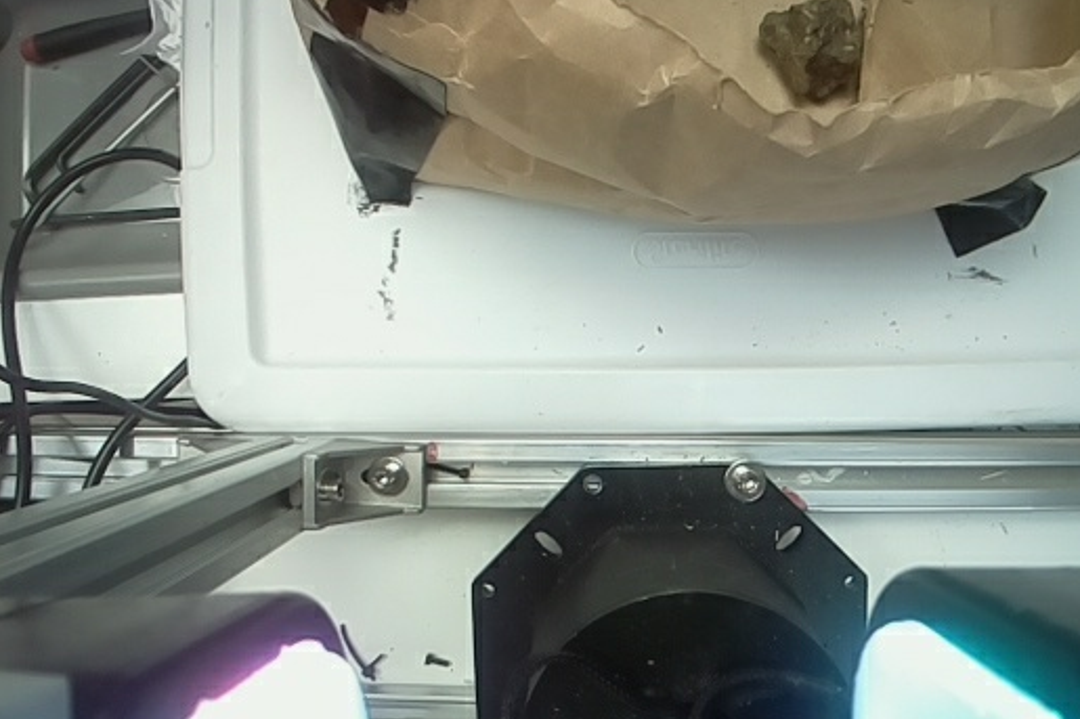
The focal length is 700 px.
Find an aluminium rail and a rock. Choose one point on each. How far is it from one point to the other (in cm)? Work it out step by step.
Aluminium rail: pixel (512, 476), depth: about 28.0 cm
Rock: pixel (810, 47), depth: about 25.8 cm
Gap across the image: about 20.2 cm
Depth gap = 28.0 - 25.8 = 2.2 cm
Total distance = sqrt(gap across the image^2 + depth gap^2) = sqrt(20.2^2 + 2.2^2) = 20.3 cm
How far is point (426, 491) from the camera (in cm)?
28.1
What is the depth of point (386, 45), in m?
0.161
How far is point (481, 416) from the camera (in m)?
0.280
